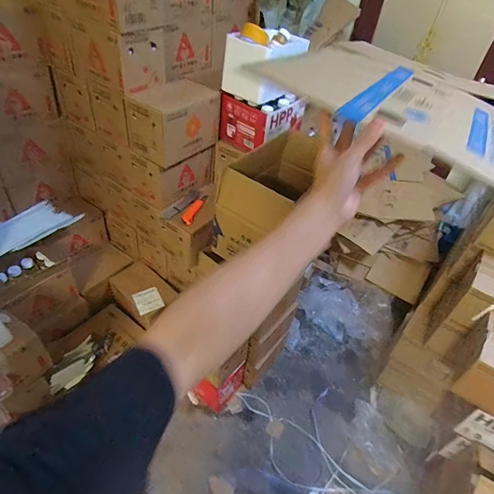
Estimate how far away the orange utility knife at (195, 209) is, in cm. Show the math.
Edge pixels: (205, 195), (186, 225)
Actual size across the view ≈ 13.2 cm
Apparent size = √((205 − 186)² + (225 − 195)²) = 36 px
Focal length ≈ 350 px
Distance from the camera = focal length × actual size / apparent size = 350 × 13.2 / 36 = 128.3 cm
